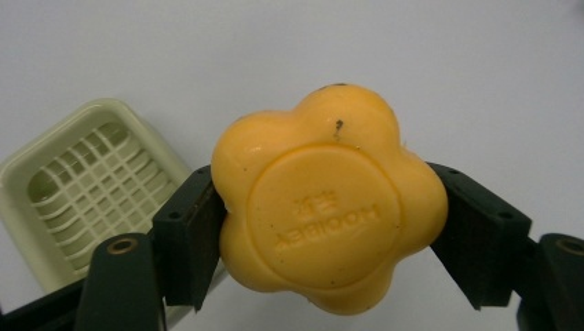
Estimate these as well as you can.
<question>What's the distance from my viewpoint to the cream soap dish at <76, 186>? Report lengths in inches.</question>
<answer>6.9 in.</answer>
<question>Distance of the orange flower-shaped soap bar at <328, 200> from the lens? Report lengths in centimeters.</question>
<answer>6.9 cm.</answer>
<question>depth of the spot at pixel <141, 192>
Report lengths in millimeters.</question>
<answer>172 mm.</answer>
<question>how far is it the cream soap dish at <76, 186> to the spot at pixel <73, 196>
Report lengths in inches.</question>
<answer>0.2 in.</answer>
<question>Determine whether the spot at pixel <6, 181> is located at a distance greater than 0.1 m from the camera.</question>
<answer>Yes.</answer>
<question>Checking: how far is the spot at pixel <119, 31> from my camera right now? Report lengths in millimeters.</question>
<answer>233 mm.</answer>
